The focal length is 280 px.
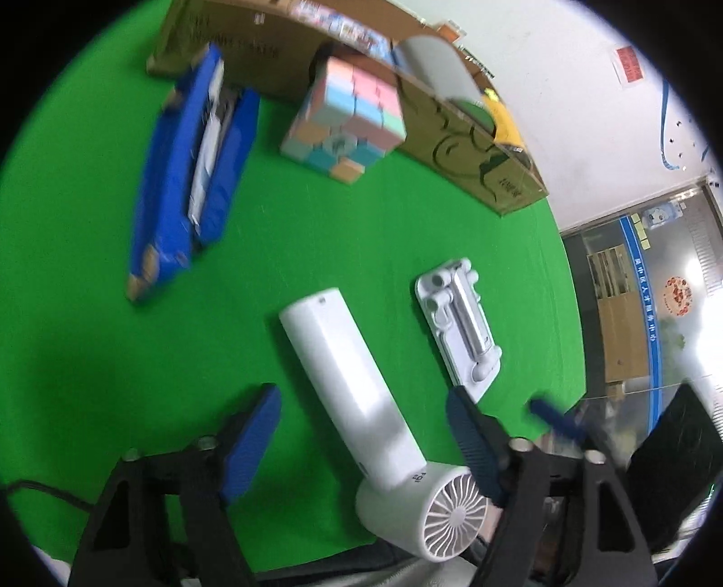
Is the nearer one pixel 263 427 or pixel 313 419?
pixel 263 427

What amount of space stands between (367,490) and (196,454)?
10.8 cm

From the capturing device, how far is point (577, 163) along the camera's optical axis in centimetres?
107.0

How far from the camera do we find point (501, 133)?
202 mm

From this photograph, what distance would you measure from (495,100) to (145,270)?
0.341m

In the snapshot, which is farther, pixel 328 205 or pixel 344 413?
pixel 328 205

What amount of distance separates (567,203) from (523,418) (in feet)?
6.419

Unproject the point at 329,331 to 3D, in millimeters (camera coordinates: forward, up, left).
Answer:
(129, -9, 13)

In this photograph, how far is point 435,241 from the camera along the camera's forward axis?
0.234m

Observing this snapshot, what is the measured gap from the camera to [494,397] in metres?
0.241

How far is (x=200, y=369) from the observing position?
115 mm

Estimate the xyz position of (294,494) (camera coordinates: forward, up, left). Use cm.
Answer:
(12.4, -9.7, 3.4)

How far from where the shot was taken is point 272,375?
13.4 centimetres

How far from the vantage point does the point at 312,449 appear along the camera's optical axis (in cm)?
13.7

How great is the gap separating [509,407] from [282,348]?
24.5 centimetres

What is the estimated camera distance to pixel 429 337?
0.202 meters

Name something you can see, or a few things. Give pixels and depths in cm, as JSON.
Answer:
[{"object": "blue case", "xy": [186, 178], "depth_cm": 9.3}, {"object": "cardboard box", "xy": [475, 149], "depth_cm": 21.5}, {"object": "white handheld fan", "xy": [348, 388], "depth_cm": 12.7}, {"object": "pastel puzzle cube", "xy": [348, 118], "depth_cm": 13.0}, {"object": "white folding stand", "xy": [460, 325], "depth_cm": 20.2}, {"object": "green table", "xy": [343, 225], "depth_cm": 18.0}]
